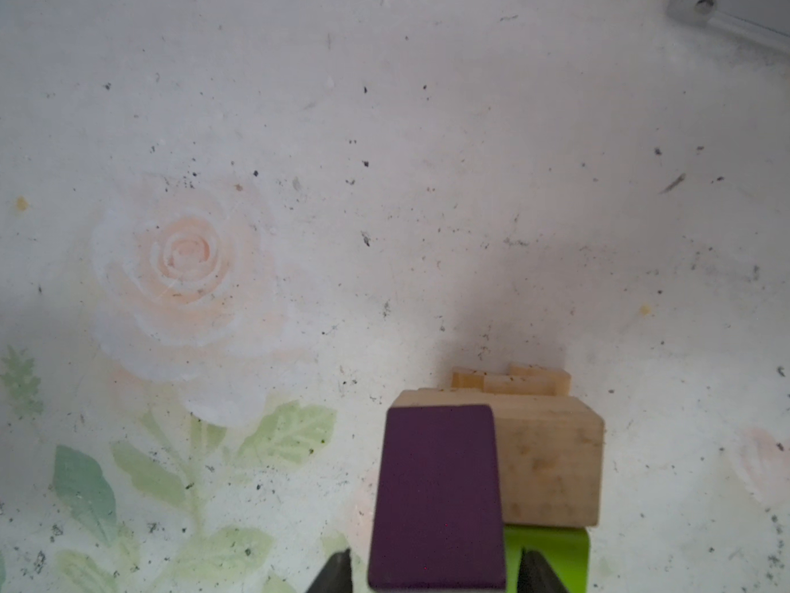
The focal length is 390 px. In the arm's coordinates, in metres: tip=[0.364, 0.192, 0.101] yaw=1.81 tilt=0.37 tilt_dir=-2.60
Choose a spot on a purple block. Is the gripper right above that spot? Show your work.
Purple block: at (439, 500)
Going straight down, the gripper lands at: (431, 574)
Error right in the image ≈ 0.002 m
Error up in the image ≈ 0.018 m
Image right, in the arm's axes = (cos(yaw), sin(yaw)) = (cos(1.81), sin(1.81)) = (-0.237, 0.972)
Image up, in the arm's axes = (-sin(yaw), cos(yaw)) = (-0.972, -0.237)
Move = error right × image right + error up × image up = 0.002 × (-0.237, 0.972) + 0.018 × (-0.972, -0.237) = (-0.018, -0.002) m
Target = tip + move = (0.364, 0.192) + (-0.018, -0.002) = (0.346, 0.190) m
Length of the move = √((-0.018)² + (-0.002)²) = 0.018 m
Lined up (within 0.02 m)? 0.018 < 0.02, so yes
